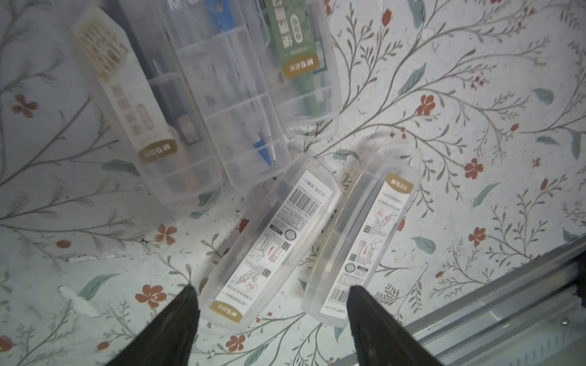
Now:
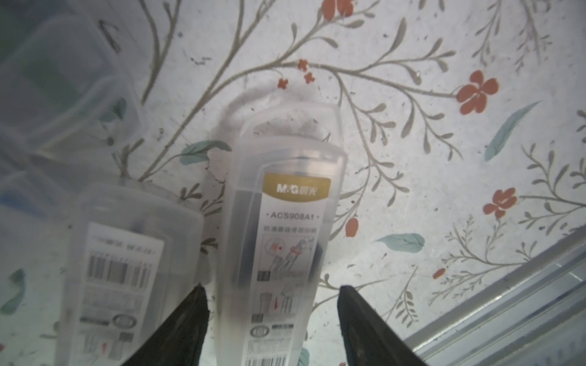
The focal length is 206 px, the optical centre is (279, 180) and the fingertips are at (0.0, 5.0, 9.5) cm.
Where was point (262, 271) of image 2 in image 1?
[367, 226]
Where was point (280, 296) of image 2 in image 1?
[369, 246]
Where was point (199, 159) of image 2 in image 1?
[341, 158]
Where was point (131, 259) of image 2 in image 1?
[313, 196]
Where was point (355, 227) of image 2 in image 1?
[402, 225]
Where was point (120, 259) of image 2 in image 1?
[309, 194]
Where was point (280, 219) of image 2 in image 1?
[387, 197]
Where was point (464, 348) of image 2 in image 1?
[445, 344]
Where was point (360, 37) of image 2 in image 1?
[429, 126]
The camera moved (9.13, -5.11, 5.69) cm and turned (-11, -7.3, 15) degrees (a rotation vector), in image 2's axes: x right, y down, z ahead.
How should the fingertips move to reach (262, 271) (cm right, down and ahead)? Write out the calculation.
Match in image 1: (367, 226)
Lens distortion: small
Corrected for the turn = (367, 226) rotated by (11, 7.3, -15) degrees = (403, 159)
Disparity in x = 403 - 262 = 141 px
Pixels from centre = 403 - 279 = 124 px
Depth = (focal length · move right - pixels from centre · move ahead) / disparity = (206 · 9.13 - 124 · 5.69) / 141 = (1880.78 - 705.56) / 141 = 1175.22 / 141 = 8.3 cm
Right of the camera ≈ -0.7 cm
Down from the camera ≈ 3.5 cm
From the fingertips = (right, down, depth) - fingertips = (-0.7, 3.5, 8.3) - (0.0, 5.0, 9.5) = (-0.7, -1.5, -1.2) cm
Between the fingers? no
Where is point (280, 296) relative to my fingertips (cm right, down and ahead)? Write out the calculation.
Match in image 1: (369, 246)
Lens distortion: small
Corrected for the turn = (369, 246) rotated by (11, 7.3, -15) degrees = (408, 178)
Disparity in x = 408 - 280 = 128 px
Pixels from centre = 408 - 279 = 129 px
Depth = (focal length · move right - pixels from centre · move ahead) / disparity = (206 · 9.13 - 129 · 5.69) / 128 = (1880.78 - 734.01) / 128 = 1146.77 / 128 = 9.0 cm
Right of the camera ≈ 0.1 cm
Down from the camera ≈ 4.8 cm
From the fingertips = (right, down, depth) - fingertips = (0.1, 4.8, 9.0) - (0.0, 5.0, 9.5) = (0.1, -0.2, -0.5) cm
Between the fingers? yes
